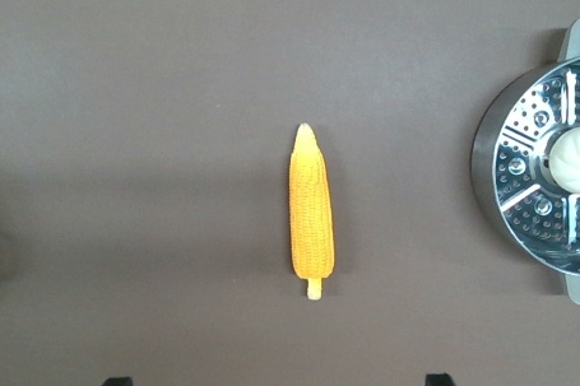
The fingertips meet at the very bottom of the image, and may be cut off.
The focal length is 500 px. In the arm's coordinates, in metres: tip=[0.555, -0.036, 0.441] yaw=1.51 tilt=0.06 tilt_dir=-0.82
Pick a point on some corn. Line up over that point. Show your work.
Corn: at (309, 200)
Where the gripper would land: (315, 199)
Gap right in the image ≈ -0.008 m
Gap up in the image ≈ 0.000 m
Image right, in the arm's axes = (cos(yaw), sin(yaw)) = (cos(1.51), sin(1.51)) = (0.061, 0.998)
Image up, in the arm's axes = (-sin(yaw), cos(yaw)) = (-0.998, 0.061)
Move = gap right × image right + gap up × image up = -0.008 × (0.061, 0.998) + 0.000 × (-0.998, 0.061) = (0.000, -0.008) m
New position = tip + move = (0.555, -0.036) + (0.000, -0.008) = (0.555, -0.044) m
Length of the move = √(0.000² + (-0.008)²) = 0.008 m
Lined up to begin with (within 0.02 m)? 0.008 < 0.02, so yes
